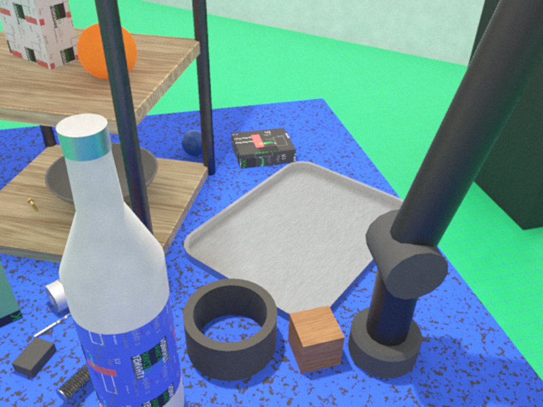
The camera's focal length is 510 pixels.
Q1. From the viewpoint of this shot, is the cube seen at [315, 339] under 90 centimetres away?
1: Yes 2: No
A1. 1

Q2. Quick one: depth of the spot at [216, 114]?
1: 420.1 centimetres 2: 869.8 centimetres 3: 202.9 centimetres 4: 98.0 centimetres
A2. 4

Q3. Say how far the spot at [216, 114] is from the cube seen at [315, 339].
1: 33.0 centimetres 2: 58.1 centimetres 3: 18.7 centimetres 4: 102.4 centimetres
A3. 2

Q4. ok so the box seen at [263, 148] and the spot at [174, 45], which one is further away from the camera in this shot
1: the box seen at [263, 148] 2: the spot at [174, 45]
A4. 1

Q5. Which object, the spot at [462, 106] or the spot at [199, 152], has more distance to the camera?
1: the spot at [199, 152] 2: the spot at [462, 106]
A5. 1

